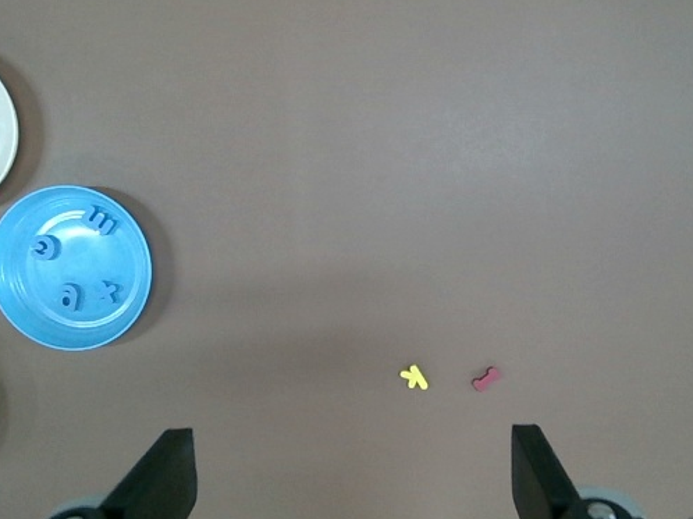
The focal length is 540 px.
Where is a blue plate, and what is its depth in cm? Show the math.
Position in the image: (68, 259)
Endpoints: (69, 187), (69, 349)
Span in the image = 349 - 187 = 162 px
True span ≈ 19.5 cm
Distance = focal length × true span / span in the image = 540 × 19.5 / 162 = 65.0 cm
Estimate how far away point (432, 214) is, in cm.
64.5
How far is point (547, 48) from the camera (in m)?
0.626
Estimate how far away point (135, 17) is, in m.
0.634
